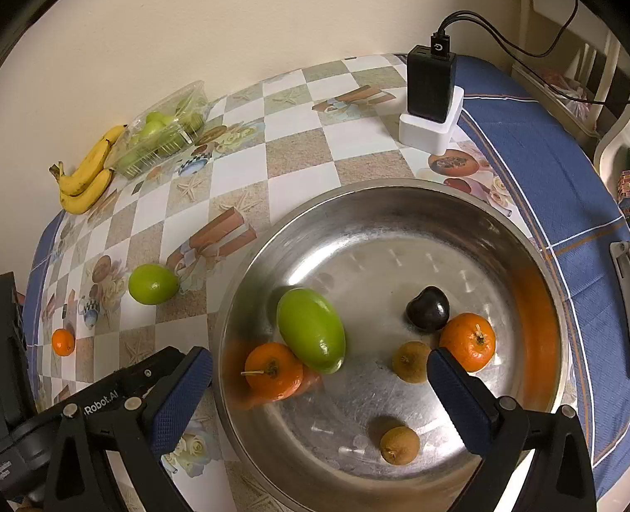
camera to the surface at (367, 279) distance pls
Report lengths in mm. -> 177
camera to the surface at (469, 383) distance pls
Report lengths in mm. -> 70
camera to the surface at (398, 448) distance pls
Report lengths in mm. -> 107
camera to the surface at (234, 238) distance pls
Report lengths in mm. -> 219
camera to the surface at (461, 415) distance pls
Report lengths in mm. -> 66
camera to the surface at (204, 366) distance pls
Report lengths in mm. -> 94
